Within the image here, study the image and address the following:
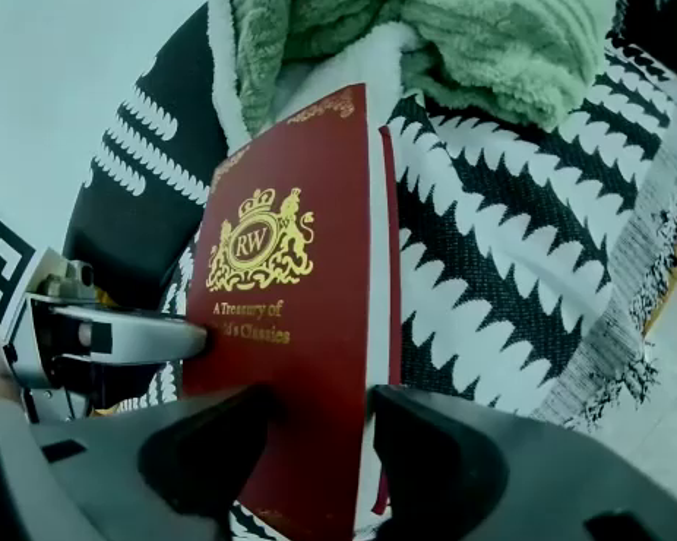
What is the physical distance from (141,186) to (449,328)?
1.795ft

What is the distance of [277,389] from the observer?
94 millimetres

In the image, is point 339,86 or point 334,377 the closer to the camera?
point 334,377

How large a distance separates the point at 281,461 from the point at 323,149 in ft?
0.522

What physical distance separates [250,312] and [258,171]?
0.085 metres

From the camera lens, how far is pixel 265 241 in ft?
0.366

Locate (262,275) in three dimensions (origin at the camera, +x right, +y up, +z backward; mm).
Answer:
(-39, -3, -109)

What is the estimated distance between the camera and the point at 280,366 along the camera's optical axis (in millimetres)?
96

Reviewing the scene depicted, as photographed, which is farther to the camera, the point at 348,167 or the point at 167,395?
the point at 167,395

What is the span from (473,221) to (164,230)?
1.805 feet

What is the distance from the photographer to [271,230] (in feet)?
0.366

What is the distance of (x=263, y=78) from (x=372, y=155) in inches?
6.32

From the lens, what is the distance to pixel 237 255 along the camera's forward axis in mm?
119

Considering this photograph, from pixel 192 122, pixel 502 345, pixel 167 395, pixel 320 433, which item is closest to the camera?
pixel 320 433

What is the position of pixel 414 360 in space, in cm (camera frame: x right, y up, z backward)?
(4.5, -5.3, -12.2)

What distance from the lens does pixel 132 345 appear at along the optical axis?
0.094 meters

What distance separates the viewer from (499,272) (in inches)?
4.29

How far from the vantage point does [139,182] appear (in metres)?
0.329

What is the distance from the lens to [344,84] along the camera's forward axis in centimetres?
15.9

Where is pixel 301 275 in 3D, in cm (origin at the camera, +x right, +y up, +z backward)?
(-1.7, -0.2, -10.0)

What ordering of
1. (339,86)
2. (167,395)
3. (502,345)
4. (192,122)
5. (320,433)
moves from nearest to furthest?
(320,433)
(502,345)
(339,86)
(167,395)
(192,122)

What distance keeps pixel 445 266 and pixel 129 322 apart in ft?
0.607
